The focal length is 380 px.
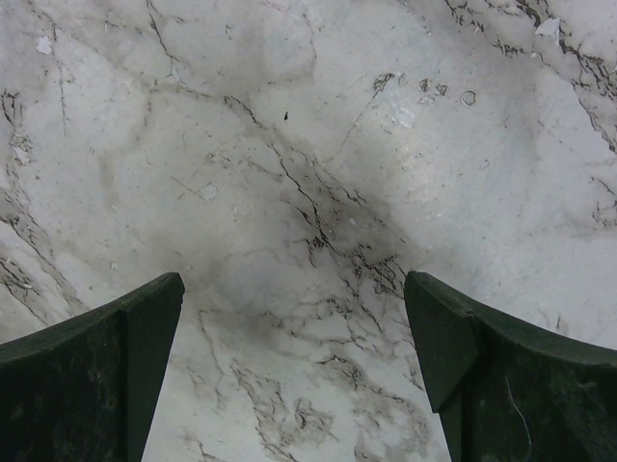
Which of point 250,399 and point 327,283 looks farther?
point 250,399

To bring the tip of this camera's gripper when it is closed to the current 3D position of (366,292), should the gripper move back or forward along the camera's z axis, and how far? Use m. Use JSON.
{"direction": "forward", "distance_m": 0.030}

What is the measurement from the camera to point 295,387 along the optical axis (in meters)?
0.198

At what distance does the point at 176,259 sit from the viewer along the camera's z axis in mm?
174

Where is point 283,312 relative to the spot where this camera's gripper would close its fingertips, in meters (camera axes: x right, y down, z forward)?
(-0.006, 0.020, 0.034)

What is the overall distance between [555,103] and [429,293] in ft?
0.329

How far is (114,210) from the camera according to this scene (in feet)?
0.545

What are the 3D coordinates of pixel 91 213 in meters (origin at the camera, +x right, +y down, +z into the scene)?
(-0.097, -0.009, 0.167)

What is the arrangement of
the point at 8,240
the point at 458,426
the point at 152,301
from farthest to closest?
the point at 8,240 → the point at 152,301 → the point at 458,426

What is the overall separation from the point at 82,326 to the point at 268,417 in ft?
0.462

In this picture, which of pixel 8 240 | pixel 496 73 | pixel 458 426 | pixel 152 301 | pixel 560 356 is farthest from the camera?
pixel 8 240

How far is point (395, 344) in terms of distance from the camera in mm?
189

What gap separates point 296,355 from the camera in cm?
19.1

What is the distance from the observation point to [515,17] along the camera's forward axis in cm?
14.2

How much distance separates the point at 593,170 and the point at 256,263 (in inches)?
6.00

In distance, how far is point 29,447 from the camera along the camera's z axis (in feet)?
0.223

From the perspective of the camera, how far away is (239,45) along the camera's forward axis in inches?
5.72

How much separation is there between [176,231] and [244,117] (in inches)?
2.31

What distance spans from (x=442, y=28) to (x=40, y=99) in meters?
0.161

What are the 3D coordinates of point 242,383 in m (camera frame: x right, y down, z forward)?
(-0.035, 0.079, 0.197)

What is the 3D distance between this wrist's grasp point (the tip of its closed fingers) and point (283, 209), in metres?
0.034

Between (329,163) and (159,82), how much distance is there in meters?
0.075

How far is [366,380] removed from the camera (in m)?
0.196

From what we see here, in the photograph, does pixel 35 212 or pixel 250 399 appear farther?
pixel 250 399

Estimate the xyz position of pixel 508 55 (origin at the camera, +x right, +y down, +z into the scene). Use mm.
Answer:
(77, -69, 147)

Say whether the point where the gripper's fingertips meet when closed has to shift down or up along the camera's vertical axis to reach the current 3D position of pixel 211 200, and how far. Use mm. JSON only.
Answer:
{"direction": "up", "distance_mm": 32}
